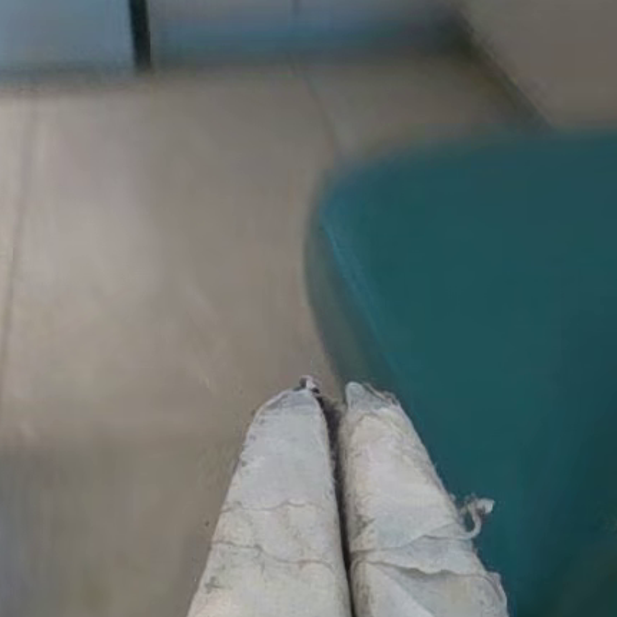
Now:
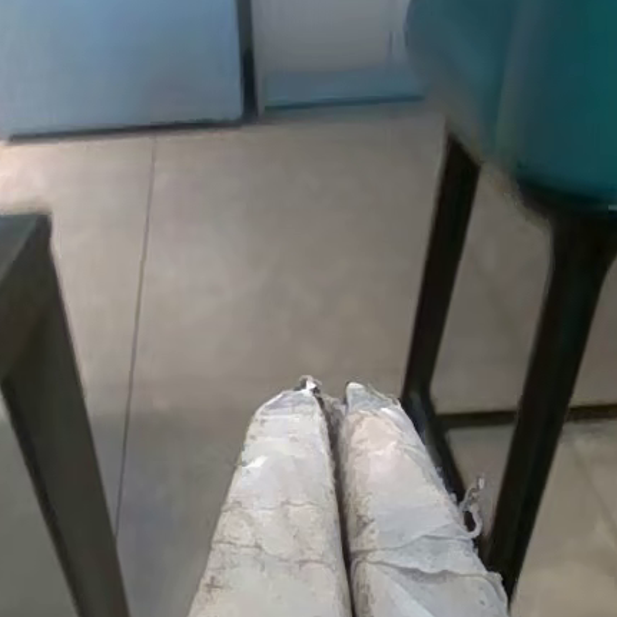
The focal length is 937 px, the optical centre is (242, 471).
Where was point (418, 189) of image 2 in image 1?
[323, 163]
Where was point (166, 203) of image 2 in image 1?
[45, 175]
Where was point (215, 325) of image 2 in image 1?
[94, 331]
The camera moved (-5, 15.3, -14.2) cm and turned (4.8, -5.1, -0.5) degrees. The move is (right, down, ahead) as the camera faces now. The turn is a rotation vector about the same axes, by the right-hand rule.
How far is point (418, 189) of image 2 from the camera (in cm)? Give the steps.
Match in image 1: (323, 163)
Lens distortion: small
Without the rotation = (323, 163) rotated by (-4.8, 5.1, 0.5) degrees = (407, 246)
Shift in y = 246 - 189 = 57 px
Pixels from centre = 246 - 471 = -225 px
Depth = (focal length * move down - pixels from centre * move ahead) / shift = (937 * 15.3 - (-225) * (-14.2)) / 57 = (14336.1 - 3195) / 57 = 11141.1 / 57 = 195.5 cm
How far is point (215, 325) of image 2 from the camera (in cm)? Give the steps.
Match in image 1: (94, 331)
Lens distortion: small
Without the rotation = (94, 331) rotated by (-4.8, 5.1, 0.5) degrees = (180, 411)
Shift in y = 411 - 325 = 86 px
Pixels from centre = 411 - 471 = -60 px
Depth = (focal length * move down - pixels from centre * move ahead) / shift = (937 * 15.3 - (-60) * (-14.2)) / 86 = (14336.1 - 852) / 86 = 13484.1 / 86 = 156.8 cm
